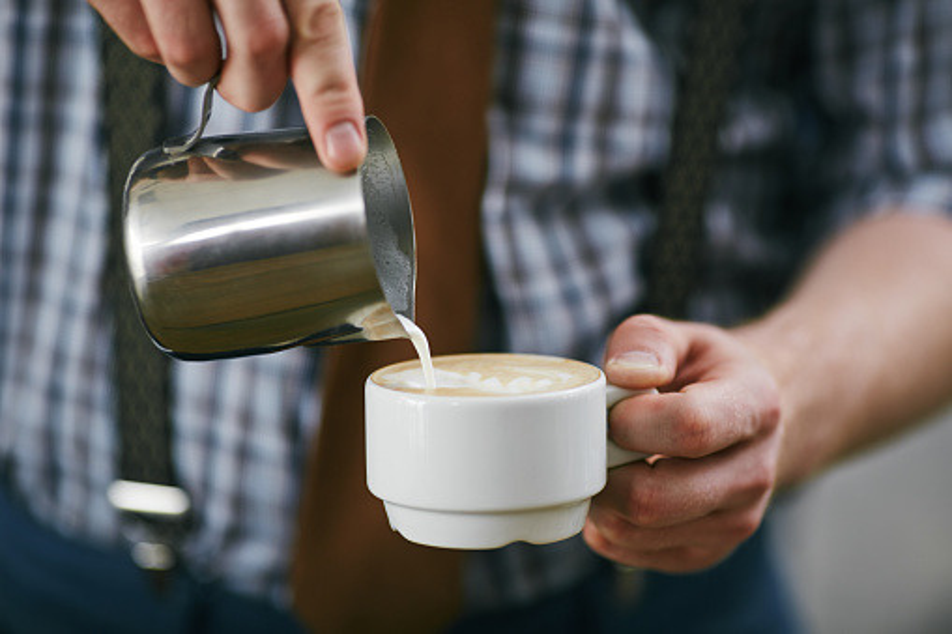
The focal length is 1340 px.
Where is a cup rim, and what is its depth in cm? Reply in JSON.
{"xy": [487, 397], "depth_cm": 45.6}
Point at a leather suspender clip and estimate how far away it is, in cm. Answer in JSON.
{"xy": [152, 522], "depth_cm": 64.9}
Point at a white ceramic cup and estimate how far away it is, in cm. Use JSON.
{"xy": [490, 459], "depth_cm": 45.8}
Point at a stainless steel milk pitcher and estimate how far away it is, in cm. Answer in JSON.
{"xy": [266, 244], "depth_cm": 45.0}
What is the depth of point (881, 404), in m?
0.670
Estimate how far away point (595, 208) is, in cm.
68.6
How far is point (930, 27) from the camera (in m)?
0.710
